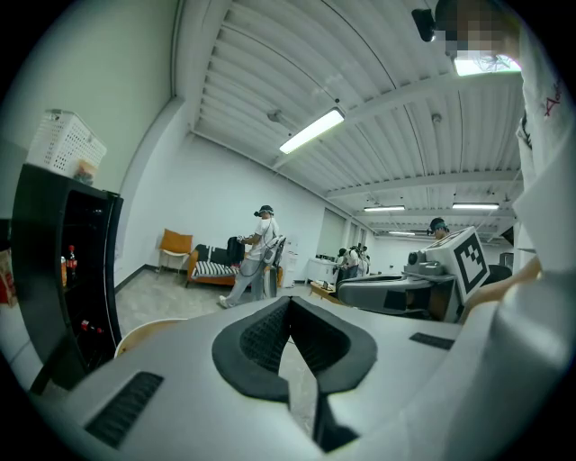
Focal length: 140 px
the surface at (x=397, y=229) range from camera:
446 centimeters.
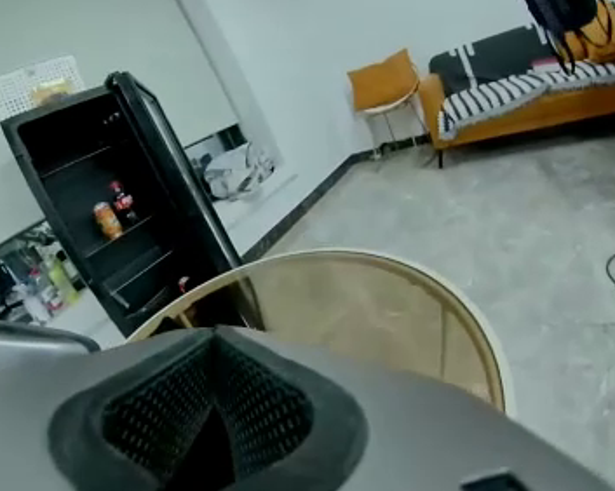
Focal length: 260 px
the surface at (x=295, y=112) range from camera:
185 centimeters.
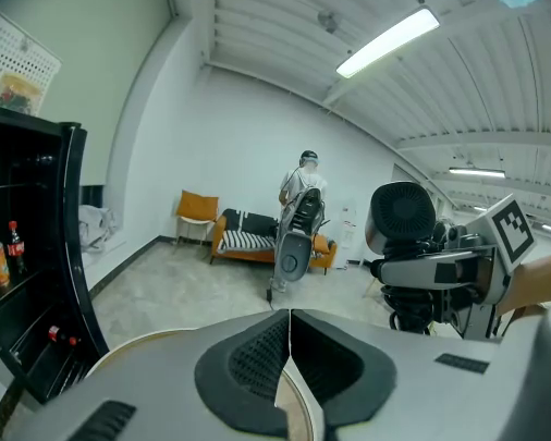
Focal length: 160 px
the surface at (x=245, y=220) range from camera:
251 centimeters.
